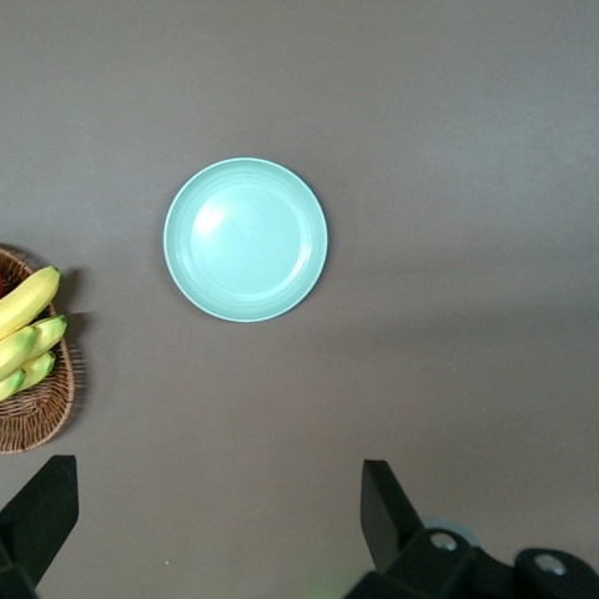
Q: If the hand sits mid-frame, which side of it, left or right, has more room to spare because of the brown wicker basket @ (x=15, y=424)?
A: Right.
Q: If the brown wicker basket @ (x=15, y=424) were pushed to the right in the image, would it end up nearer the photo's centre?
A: Yes.
